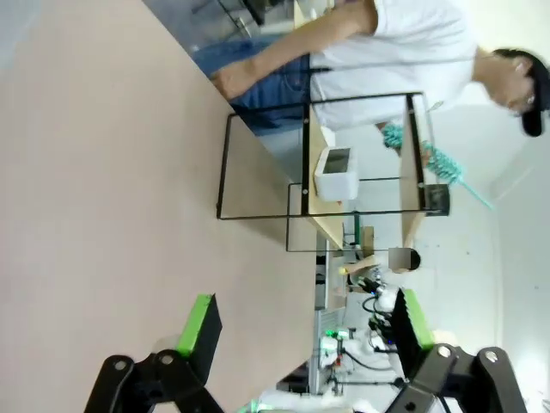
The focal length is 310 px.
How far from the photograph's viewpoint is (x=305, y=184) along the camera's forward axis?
18.88 inches

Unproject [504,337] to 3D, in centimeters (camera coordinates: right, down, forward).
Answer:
(251.9, 139.0, 255.3)

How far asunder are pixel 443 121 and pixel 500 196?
4.757 feet

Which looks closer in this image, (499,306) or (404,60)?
(404,60)

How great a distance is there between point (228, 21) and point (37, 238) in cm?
281.6

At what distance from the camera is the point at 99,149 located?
0.289 metres

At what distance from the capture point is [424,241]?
3.343 meters

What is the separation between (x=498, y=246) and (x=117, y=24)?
3926 mm

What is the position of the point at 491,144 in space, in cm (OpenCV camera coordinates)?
(205.6, -63.0, 241.5)

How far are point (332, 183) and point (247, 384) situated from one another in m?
0.448

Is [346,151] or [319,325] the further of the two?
[319,325]

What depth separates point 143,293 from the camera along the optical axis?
0.341 meters

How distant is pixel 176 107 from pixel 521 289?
3385 millimetres

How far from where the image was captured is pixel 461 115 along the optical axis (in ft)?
7.121

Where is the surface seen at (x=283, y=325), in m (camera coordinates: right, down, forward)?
(0.022, 0.319, 0.829)

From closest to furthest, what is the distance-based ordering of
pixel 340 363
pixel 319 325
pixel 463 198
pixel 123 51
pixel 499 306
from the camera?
pixel 123 51, pixel 319 325, pixel 340 363, pixel 499 306, pixel 463 198

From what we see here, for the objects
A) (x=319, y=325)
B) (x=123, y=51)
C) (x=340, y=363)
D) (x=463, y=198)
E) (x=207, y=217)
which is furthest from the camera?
(x=463, y=198)

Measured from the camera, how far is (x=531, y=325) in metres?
2.035

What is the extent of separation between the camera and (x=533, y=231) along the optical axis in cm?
221.0

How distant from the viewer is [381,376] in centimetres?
272.4

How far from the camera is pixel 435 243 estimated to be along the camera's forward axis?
3.295 m

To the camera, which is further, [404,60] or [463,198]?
[463,198]

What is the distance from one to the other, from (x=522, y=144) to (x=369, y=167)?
5.363 ft
